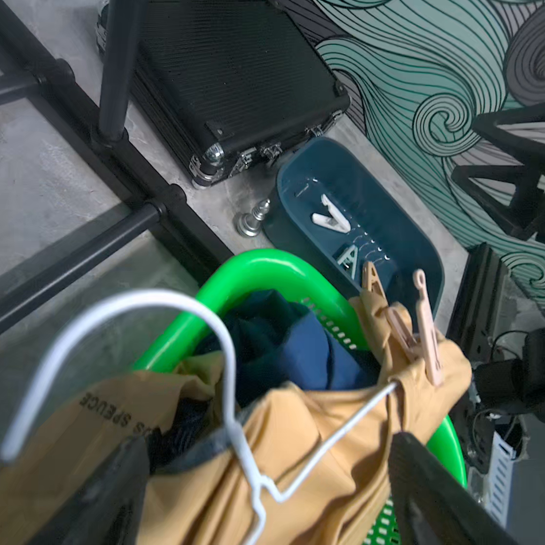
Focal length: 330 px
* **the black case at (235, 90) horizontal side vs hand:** Left.
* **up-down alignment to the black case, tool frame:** 8 cm up.
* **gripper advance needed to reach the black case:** 36 cm.
